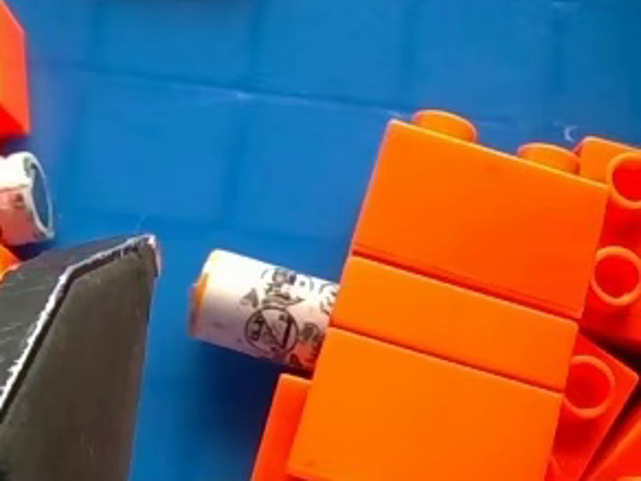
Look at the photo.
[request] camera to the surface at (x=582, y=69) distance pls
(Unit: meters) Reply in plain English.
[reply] The depth of the surface at (x=582, y=69) is 0.165 meters.
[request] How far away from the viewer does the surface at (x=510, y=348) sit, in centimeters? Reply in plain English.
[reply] The estimated depth of the surface at (x=510, y=348) from the camera is 12.5 centimeters.
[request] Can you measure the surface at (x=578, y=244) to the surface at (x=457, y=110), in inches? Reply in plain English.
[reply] In the real scene, the surface at (x=578, y=244) and the surface at (x=457, y=110) are separated by 1.7 inches, point to point.
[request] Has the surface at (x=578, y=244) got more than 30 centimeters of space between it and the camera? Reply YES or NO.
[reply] NO
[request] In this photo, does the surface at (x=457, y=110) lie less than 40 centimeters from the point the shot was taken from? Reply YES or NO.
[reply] YES
